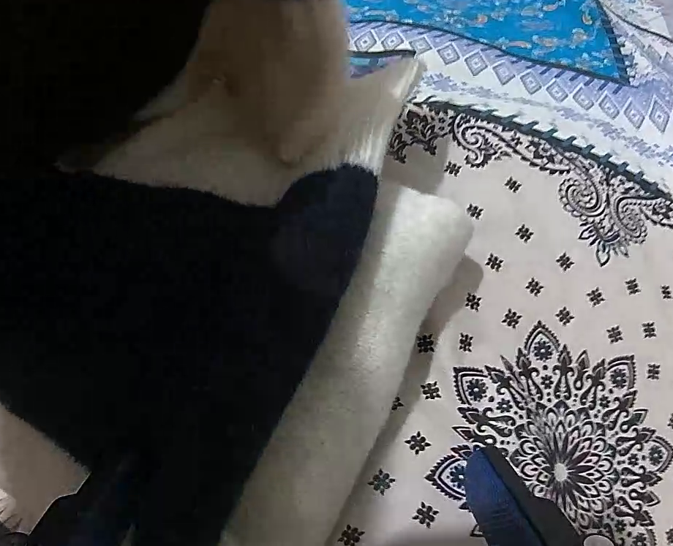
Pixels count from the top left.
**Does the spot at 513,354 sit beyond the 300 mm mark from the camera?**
No

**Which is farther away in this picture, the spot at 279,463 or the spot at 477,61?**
spot at 477,61

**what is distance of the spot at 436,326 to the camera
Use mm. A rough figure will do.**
157

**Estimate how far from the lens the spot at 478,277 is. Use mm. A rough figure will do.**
167

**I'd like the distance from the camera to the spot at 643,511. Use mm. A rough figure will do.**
122

